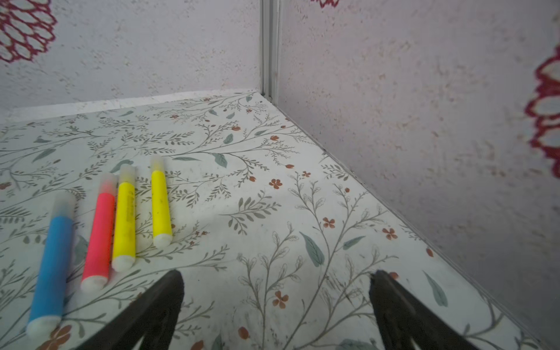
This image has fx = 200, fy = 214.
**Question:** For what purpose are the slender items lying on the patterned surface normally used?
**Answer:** Drawing, colouring or highlighting

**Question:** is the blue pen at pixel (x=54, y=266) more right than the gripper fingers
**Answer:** no

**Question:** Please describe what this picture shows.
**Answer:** Four colourful markers lie on a surface decorated with leaves and flowers, bordered by pale speckled panels, with two dark gripper fingers visible at the bottom edge.

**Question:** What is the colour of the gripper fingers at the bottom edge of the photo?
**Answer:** Black

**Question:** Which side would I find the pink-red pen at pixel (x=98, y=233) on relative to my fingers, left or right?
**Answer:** left

